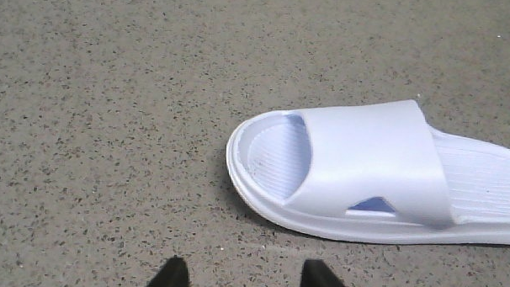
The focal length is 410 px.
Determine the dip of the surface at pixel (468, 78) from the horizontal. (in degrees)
approximately 0 degrees

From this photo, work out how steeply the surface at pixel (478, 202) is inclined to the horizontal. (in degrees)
approximately 7 degrees

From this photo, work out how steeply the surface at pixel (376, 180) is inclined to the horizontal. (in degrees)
approximately 28 degrees

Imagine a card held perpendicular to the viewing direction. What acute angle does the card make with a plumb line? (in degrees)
approximately 46 degrees

